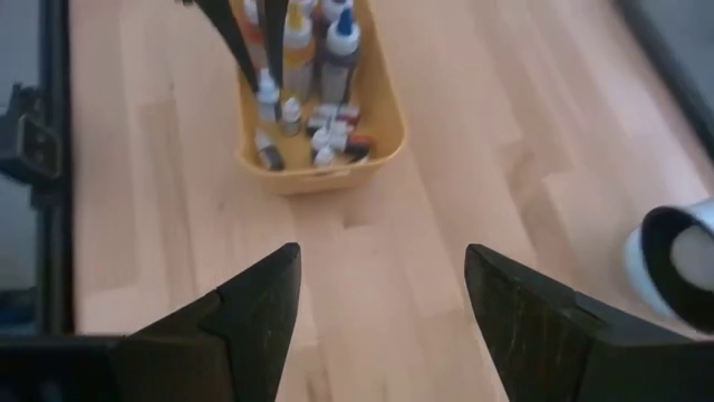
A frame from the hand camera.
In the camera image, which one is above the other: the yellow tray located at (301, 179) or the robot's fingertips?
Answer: The yellow tray located at (301, 179)
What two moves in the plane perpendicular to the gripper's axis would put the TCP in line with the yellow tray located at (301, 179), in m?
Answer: Left by 0.057m / down by 0.034m
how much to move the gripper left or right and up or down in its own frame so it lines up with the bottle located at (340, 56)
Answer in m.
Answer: Left by 0.025m / up by 0.063m
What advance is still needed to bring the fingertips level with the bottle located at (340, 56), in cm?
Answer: 25.0cm
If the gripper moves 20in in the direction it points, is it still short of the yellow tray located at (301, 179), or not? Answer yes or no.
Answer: No
